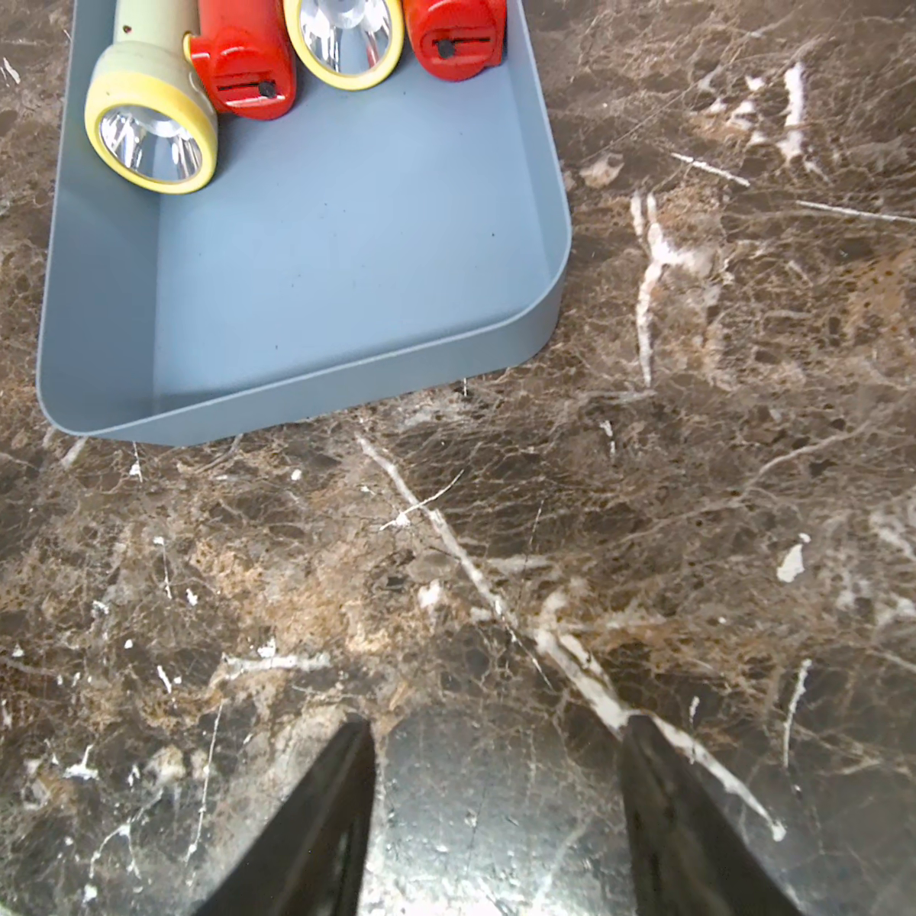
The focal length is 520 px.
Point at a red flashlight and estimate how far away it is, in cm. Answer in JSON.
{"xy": [240, 55], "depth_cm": 20.6}
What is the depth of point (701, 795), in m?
0.075
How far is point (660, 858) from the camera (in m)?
0.075
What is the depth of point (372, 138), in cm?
22.2
